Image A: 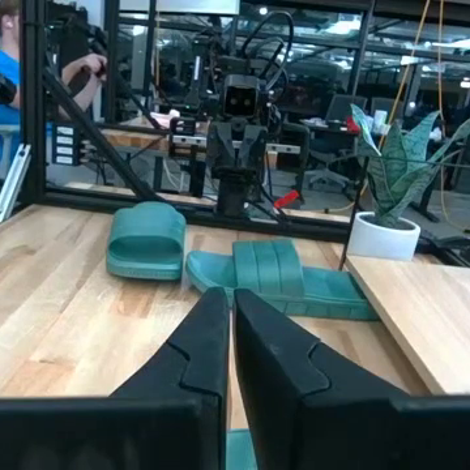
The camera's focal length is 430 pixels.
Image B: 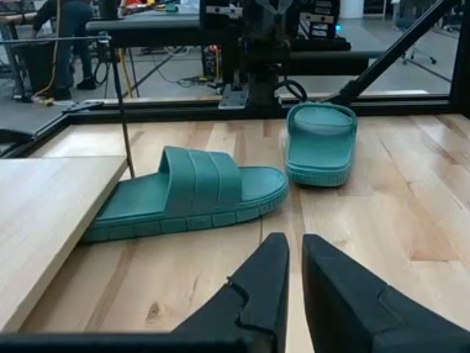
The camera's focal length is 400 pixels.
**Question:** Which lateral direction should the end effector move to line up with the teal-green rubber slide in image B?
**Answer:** right

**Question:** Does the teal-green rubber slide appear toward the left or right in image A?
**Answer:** left

